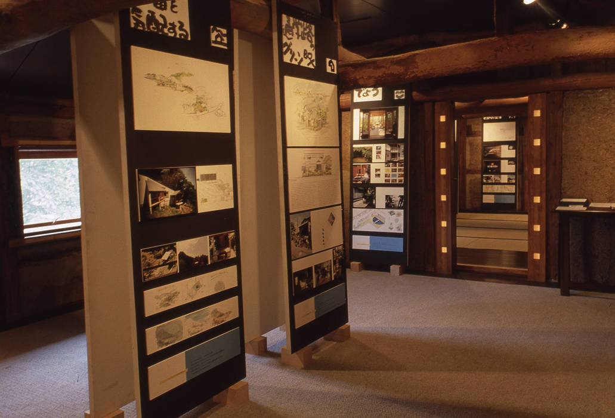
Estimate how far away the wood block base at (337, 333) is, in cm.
421.3
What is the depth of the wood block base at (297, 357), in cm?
373.2
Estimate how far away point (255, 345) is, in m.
3.961
